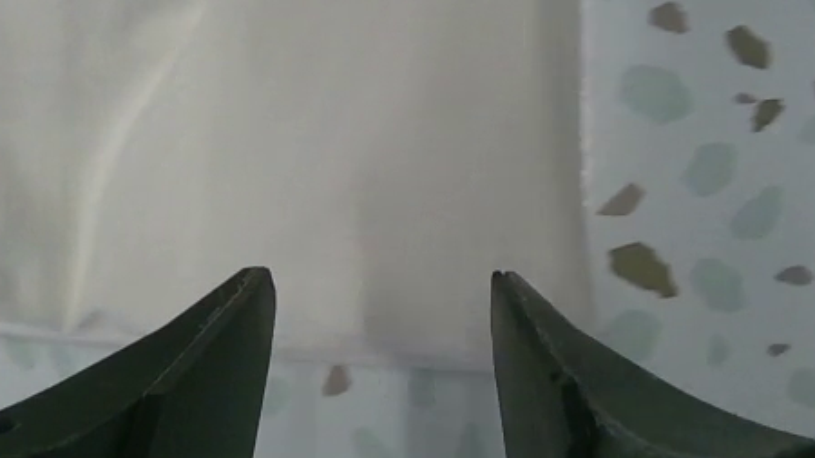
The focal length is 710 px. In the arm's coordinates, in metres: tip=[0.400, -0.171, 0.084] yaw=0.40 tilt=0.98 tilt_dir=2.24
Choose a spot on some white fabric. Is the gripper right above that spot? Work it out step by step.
White fabric: pixel (281, 4)
Going straight down, the gripper lands at: (474, 267)
Error right in the picture ≈ -0.067 m
Error up in the picture ≈ 0.087 m
Picture right, in the arm's axes = (cos(yaw), sin(yaw)) = (cos(0.40), sin(0.40)) = (0.921, 0.389)
Picture up, in the arm's axes = (-sin(yaw), cos(yaw)) = (-0.389, 0.921)
Move = error right × picture right + error up × picture up = -0.067 × (0.921, 0.389) + 0.087 × (-0.389, 0.921) = (-0.096, 0.054) m
Target = tip + move = (0.400, -0.171) + (-0.096, 0.054) = (0.304, -0.117) m
Length of the move = √((-0.096)² + 0.054²) = 0.110 m
Lined up (within 0.02 m)? 0.110 ≥ 0.02, so no
